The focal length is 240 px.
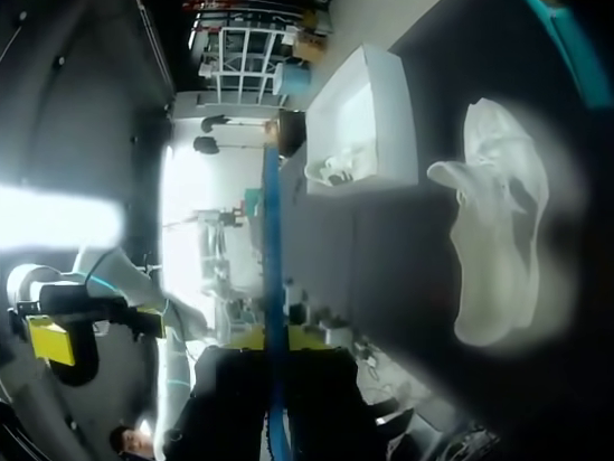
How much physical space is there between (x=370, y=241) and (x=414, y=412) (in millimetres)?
927

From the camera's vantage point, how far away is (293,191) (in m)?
1.274

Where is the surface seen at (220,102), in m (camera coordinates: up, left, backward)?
(2.648, 1.685, -4.091)

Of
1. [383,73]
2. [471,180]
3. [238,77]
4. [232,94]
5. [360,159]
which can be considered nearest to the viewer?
[471,180]

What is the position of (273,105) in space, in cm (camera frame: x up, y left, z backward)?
(259.8, 63.5, -439.1)

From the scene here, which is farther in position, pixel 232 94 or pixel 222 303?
pixel 232 94

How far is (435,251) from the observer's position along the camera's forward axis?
362mm

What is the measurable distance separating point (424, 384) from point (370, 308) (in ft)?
0.800

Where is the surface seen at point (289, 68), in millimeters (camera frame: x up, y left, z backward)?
(2453, 198, -2972)

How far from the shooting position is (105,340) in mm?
2297

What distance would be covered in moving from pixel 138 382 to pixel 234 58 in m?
6.365

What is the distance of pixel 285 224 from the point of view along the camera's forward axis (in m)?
1.453

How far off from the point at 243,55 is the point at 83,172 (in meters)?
2.864

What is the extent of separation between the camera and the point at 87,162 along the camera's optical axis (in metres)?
2.078

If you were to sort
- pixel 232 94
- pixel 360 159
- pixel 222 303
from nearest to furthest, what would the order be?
pixel 360 159 → pixel 222 303 → pixel 232 94

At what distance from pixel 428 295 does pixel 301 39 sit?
322.7 cm

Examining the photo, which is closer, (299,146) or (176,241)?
(299,146)

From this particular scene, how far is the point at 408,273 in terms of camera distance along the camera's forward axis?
0.428 m

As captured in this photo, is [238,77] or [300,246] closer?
[300,246]

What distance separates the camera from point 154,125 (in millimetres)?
3869

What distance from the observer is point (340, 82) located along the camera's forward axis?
506 millimetres

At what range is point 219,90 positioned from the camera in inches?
145.69

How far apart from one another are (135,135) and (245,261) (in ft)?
10.610
